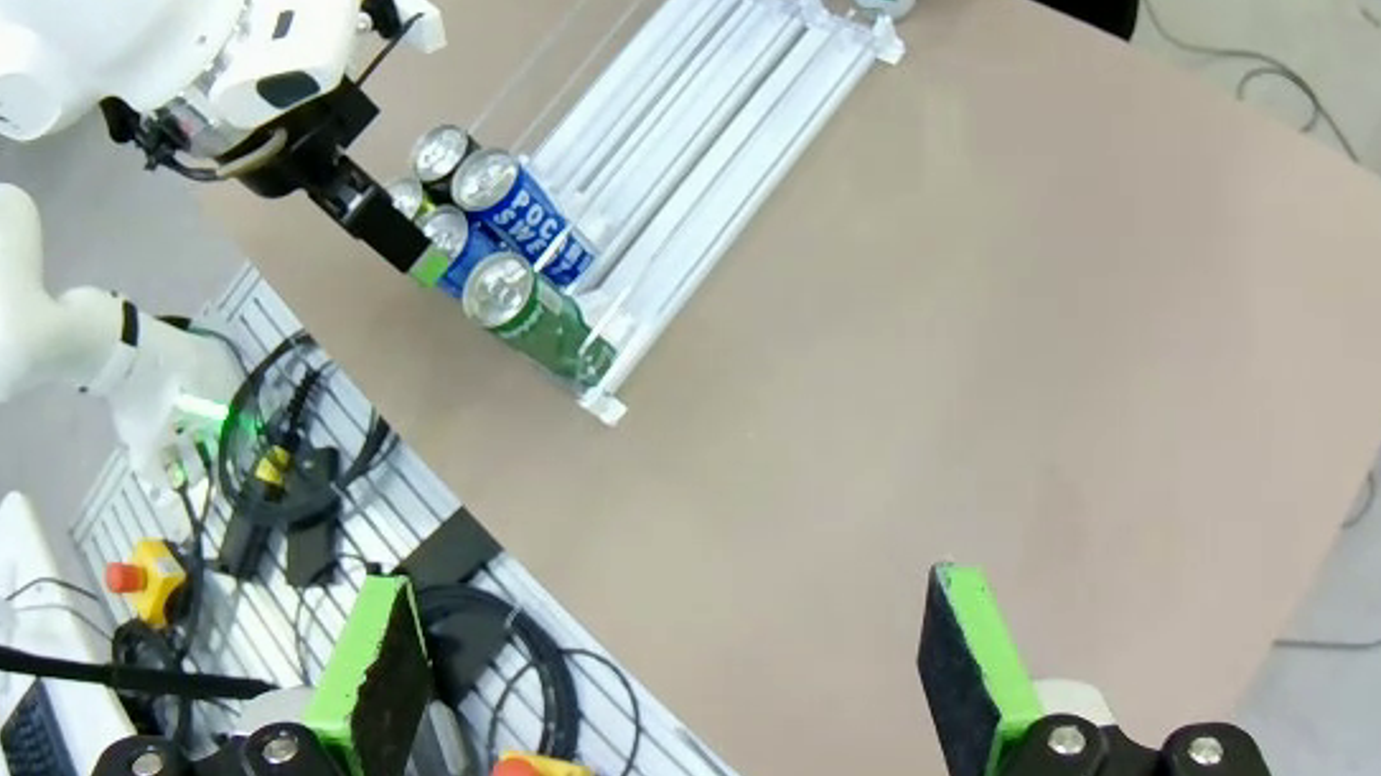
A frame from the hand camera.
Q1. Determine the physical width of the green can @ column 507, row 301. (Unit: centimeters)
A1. About 4.7cm

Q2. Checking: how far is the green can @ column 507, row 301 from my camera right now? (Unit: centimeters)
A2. About 58.2cm

